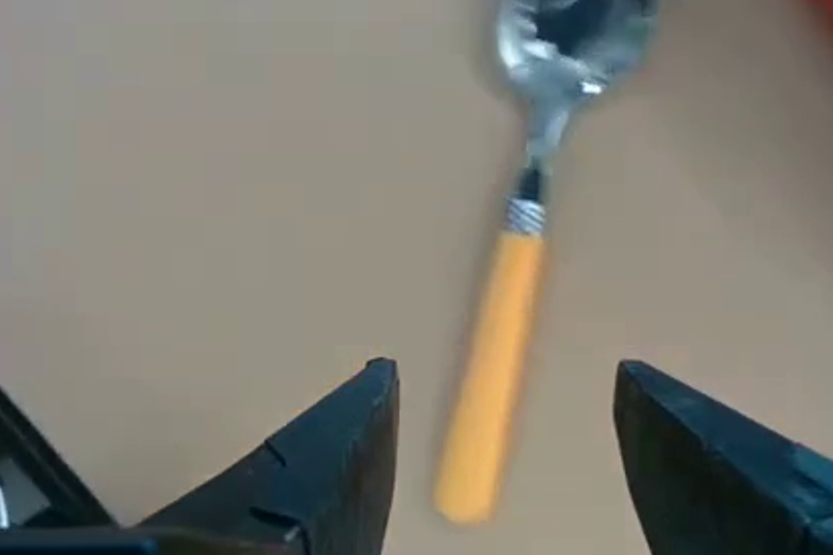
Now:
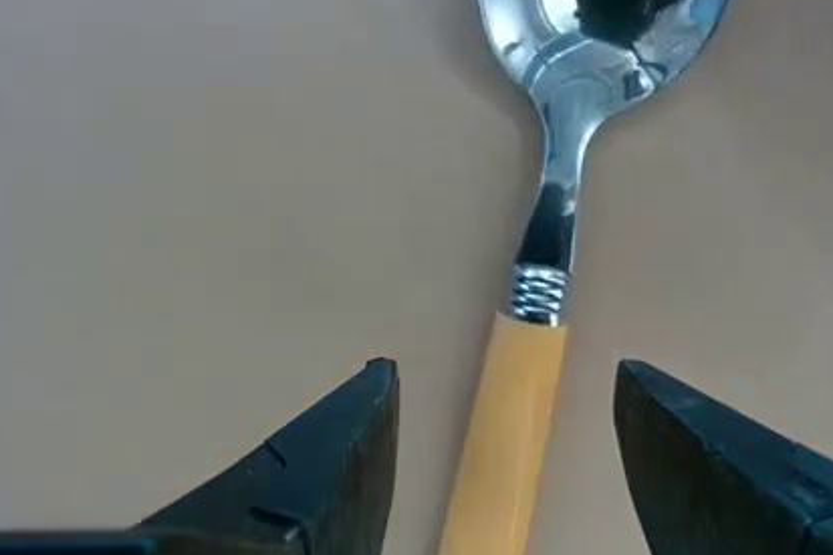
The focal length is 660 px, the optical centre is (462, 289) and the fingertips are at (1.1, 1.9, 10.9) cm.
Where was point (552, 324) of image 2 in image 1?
[535, 237]
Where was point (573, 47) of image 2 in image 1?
[549, 56]
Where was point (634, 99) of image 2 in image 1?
[587, 98]
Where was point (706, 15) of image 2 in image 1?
[637, 28]
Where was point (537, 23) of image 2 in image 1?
[525, 35]
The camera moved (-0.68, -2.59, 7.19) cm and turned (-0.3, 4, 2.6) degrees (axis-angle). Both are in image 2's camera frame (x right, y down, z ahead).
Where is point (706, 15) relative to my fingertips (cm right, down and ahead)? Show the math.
In image 1: (637, 28)
Lens distortion: small
Without the rotation = (637, 28) rotated by (0.3, -4, -2.6) degrees = (577, 21)
Disparity in x = 577 − 706 = -129 px
Pixels from centre = 577 − 462 = 115 px
Depth = (focal length × move right − pixels from centre × move ahead) / disparity = (660 × (-0.68) − 115 × 7.19) / (-129) = (-448.8 − 826.85) / (-129) = -1275.65 / (-129) = 9.9 cm
Right of the camera = (x − centre x) × depth / focal length = (706 − 462) × 9.9 / 660 = 3.7 cm
Down from the camera = (y − centre y) × depth / focal length = (15 − 289) × 9.9 / 660 = -4.1 cm
From the fingertips = (right, down, depth) − fingertips = (3.7, -4.1, 9.9) − (1.1, 1.9, 10.9) = (2.6, -6.0, -1.0) cm
Is that point where the fingertips would close? no
